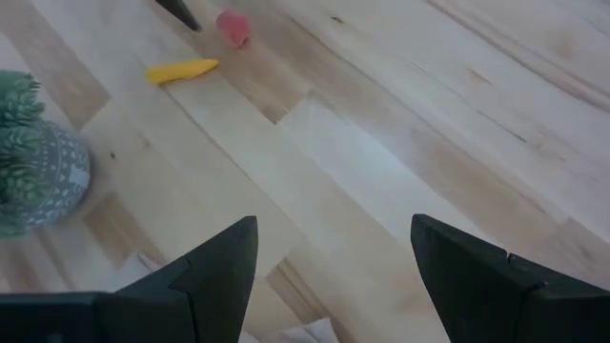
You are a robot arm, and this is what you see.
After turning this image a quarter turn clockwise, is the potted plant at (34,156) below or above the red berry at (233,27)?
above
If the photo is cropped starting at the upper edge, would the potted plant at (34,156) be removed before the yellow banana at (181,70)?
no
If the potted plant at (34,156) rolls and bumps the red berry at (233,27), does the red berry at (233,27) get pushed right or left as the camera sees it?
right
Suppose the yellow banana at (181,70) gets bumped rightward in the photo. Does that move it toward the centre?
yes
